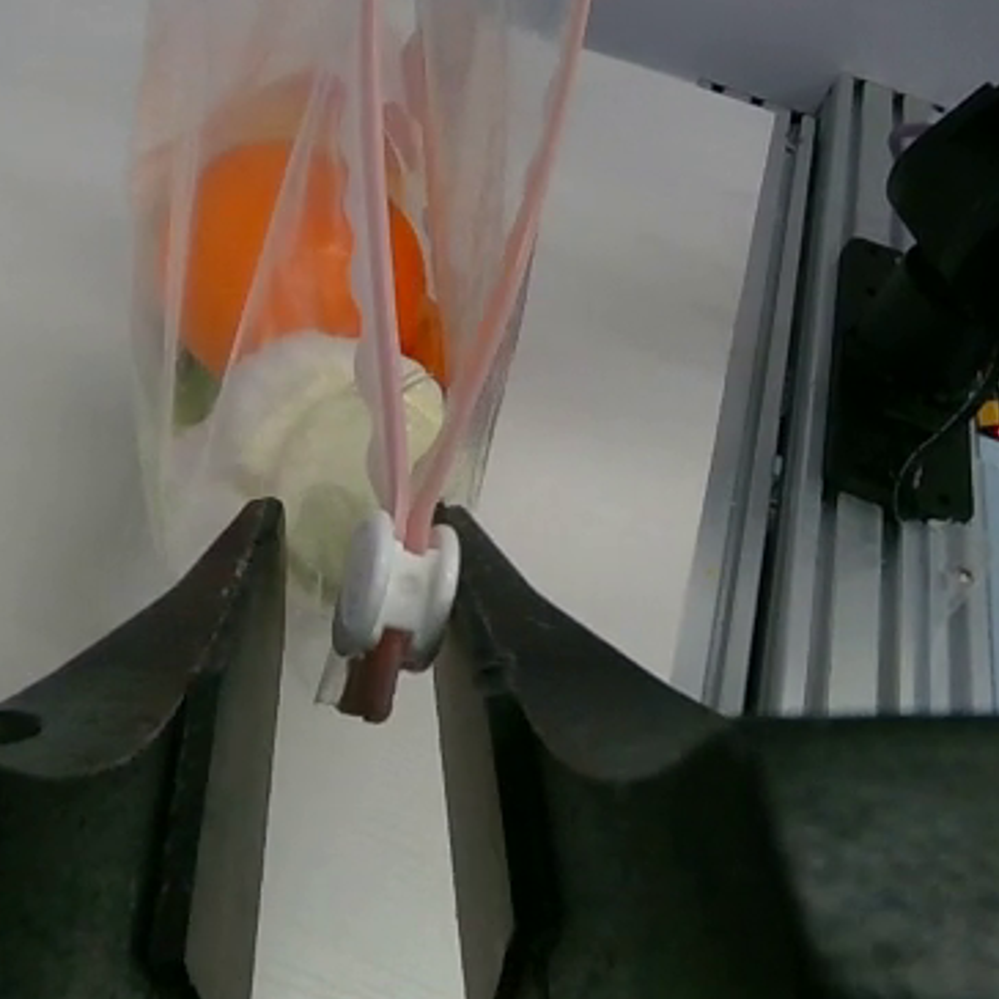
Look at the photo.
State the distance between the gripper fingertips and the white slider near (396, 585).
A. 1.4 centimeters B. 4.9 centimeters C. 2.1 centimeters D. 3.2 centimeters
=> D. 3.2 centimeters
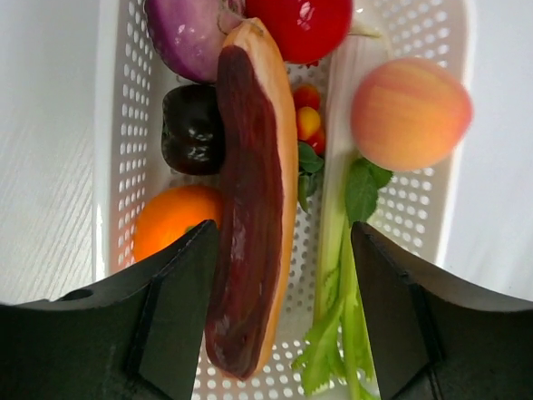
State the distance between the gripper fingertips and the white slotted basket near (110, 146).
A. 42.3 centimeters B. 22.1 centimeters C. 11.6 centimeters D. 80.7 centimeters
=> C. 11.6 centimeters
